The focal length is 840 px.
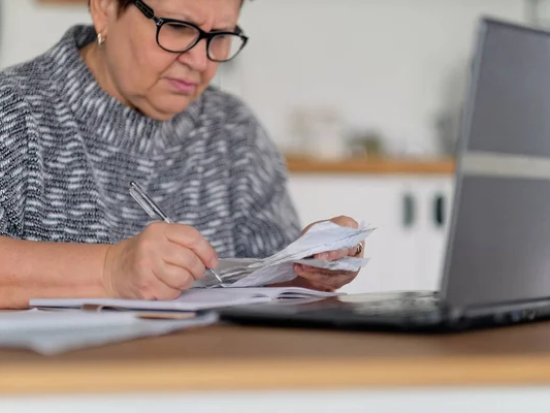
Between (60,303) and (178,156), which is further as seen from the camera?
(178,156)

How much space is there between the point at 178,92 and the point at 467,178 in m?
0.81

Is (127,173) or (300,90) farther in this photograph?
(300,90)

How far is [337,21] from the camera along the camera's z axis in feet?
10.3

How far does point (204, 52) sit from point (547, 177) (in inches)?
28.2

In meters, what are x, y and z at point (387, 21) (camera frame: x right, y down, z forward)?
(0.42, -0.69, 3.15)

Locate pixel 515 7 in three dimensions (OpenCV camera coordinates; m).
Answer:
(0.91, -0.76, 3.20)

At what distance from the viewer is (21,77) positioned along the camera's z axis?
1295mm

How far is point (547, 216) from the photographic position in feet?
2.35

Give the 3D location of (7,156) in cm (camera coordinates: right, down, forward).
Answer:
(-37, -7, 117)

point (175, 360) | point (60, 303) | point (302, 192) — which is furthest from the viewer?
point (302, 192)

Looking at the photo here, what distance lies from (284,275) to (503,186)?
49 cm

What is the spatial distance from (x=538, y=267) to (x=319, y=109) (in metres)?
2.41

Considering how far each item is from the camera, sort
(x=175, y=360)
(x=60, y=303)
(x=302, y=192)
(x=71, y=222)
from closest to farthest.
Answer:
1. (x=175, y=360)
2. (x=60, y=303)
3. (x=71, y=222)
4. (x=302, y=192)

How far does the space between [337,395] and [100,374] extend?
14cm

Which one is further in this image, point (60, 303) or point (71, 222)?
point (71, 222)

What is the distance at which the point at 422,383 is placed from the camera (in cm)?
52

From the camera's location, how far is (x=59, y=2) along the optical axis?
2989 mm

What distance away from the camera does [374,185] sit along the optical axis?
2.82m

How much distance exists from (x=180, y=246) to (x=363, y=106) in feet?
7.62

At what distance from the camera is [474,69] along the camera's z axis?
1.99 ft

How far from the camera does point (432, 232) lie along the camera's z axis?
2.87 metres

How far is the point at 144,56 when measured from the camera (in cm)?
130
